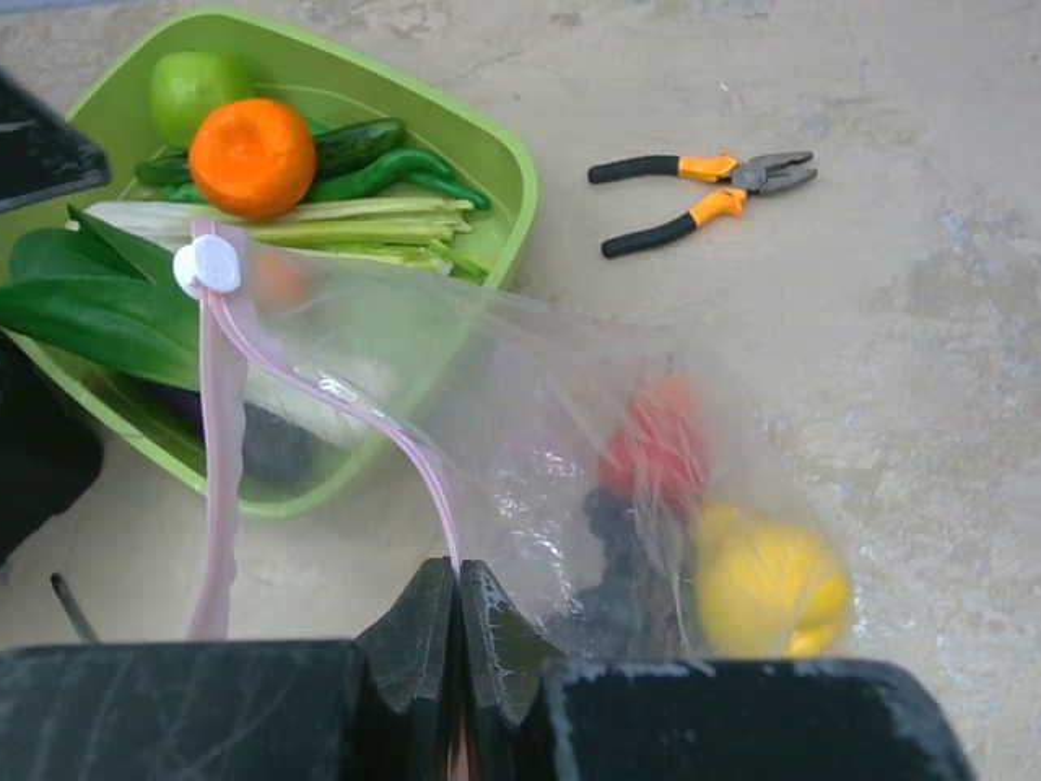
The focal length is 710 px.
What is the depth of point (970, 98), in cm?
44.9
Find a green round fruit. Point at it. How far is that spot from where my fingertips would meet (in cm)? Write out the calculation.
Where the fingertips would meet: at (456, 573), depth ≈ 14.6 cm
Green round fruit: at (199, 80), depth ≈ 49.8 cm
Ahead = object depth − fingertip depth = 49.8 − 14.6 = 35.2 cm
Right of the fingertips ≈ -18.9 cm
Down from the fingertips ≈ -26.2 cm
Distance = √(ahead² + right² + down²) = √(35.2² + (-18.9)² + (-26.2)²) = 47.8 cm
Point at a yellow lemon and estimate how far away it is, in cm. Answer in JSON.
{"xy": [773, 586], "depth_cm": 32.8}
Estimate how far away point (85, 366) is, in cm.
45.1
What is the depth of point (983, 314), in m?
0.405
